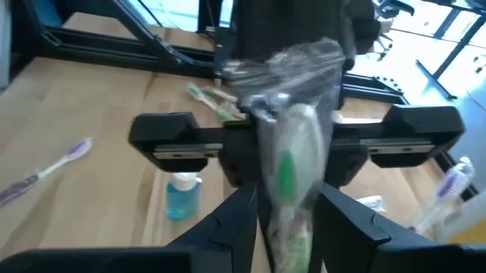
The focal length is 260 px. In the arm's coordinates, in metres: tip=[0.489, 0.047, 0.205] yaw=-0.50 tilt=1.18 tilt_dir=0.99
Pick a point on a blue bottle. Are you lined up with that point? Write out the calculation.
Blue bottle: pixel (184, 196)
Where the gripper would land if lowered straight down: below the picture
Error right in the picture: about -0.063 m
Error up in the picture: about 0.085 m
Picture right, in the arm's axes = (cos(yaw), sin(yaw)) = (cos(-0.50), sin(-0.50)) = (0.878, -0.479)
Picture up, in the arm's axes = (-sin(yaw), cos(yaw)) = (0.479, 0.878)
Move = error right * picture right + error up * picture up = -0.063 * (0.878, -0.479) + 0.085 * (0.479, 0.878) = (-0.015, 0.105) m
Goal = tip + move = (0.489, 0.047) + (-0.015, 0.105) = (0.474, 0.152) m
Length of the move = sqrt((-0.015)^2 + 0.105^2) = 0.106 m
Lined up (within 0.02 m)? 0.106 >= 0.02, so no
